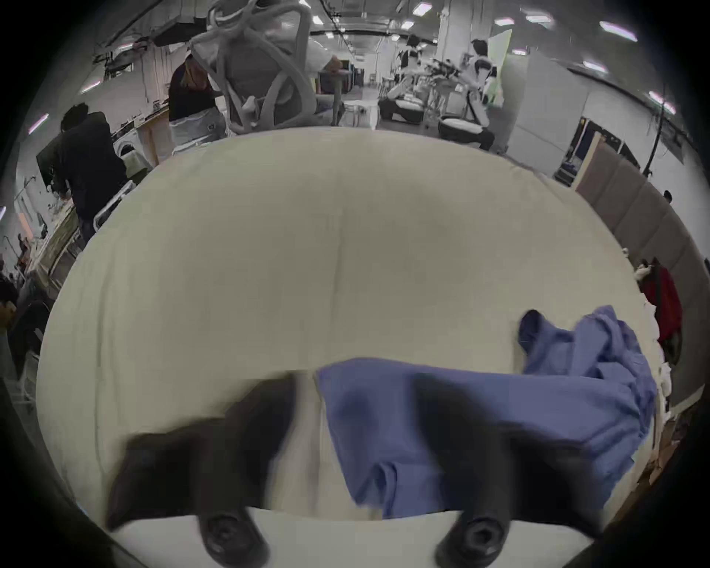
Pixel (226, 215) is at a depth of 280 millimetres.
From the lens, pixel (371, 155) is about 425 millimetres away.
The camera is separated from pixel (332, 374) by 143 millimetres.
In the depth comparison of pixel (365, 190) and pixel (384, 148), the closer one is pixel (365, 190).
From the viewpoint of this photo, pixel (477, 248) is 257 millimetres away.
